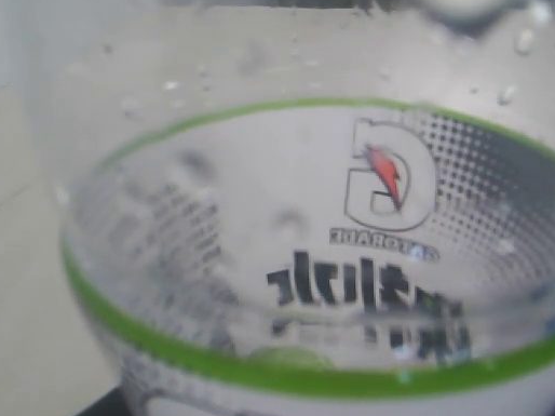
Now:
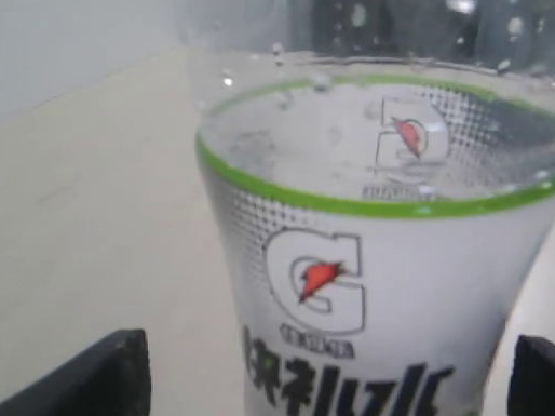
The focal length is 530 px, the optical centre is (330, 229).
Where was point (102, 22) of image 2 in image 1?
out of view
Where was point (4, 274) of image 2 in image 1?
out of view
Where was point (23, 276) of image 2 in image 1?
out of view
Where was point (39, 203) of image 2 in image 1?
[1, 196]
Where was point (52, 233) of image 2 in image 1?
[14, 233]
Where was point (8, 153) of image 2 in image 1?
out of view
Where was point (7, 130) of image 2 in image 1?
out of view
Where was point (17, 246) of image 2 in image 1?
out of view
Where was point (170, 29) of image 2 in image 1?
out of view
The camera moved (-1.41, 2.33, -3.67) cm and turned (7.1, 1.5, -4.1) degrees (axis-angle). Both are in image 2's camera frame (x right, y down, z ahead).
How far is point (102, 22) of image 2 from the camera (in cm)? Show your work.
Same point in image 1: out of view, so can't triangulate
Depth ≈ 58.5 cm
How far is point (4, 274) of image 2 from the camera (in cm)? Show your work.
Same point in image 1: out of view, so can't triangulate
Depth ≈ 29.3 cm
